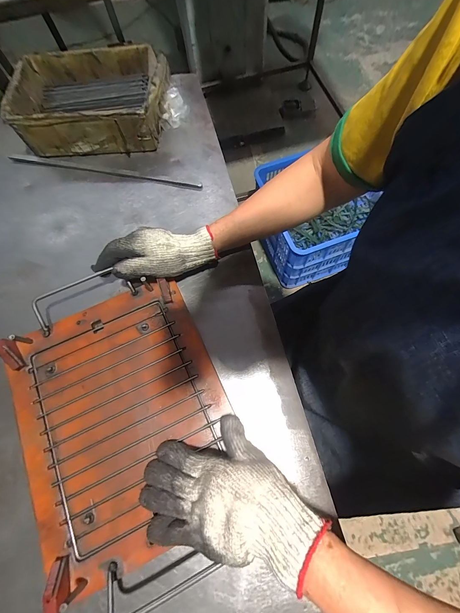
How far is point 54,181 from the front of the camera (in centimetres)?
48.1

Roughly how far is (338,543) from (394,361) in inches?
6.14

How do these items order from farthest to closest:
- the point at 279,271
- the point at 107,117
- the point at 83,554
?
the point at 279,271
the point at 107,117
the point at 83,554

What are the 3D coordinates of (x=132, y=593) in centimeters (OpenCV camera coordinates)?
(-10.4, 30.6, 28.4)

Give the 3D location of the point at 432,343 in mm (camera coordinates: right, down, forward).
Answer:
(155, 29, 200)

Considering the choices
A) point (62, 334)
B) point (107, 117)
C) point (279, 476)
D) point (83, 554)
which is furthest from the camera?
point (107, 117)

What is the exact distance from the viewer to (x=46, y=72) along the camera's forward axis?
501 millimetres

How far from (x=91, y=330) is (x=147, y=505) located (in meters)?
0.23

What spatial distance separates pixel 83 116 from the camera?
0.42m

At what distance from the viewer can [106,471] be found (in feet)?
1.03

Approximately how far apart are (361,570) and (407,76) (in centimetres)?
39.1

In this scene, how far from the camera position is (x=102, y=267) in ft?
1.20

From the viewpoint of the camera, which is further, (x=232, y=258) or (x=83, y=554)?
(x=232, y=258)

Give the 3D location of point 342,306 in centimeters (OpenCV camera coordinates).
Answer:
(13.6, 0.1, 31.9)

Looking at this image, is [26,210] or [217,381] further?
[26,210]

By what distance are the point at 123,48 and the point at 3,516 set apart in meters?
0.73

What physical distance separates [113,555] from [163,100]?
2.235 ft

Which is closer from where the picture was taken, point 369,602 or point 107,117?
point 369,602

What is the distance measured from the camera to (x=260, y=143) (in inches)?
53.96

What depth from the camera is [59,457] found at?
31.9cm

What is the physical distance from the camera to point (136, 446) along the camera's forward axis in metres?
0.32

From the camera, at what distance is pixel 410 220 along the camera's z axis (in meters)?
0.22
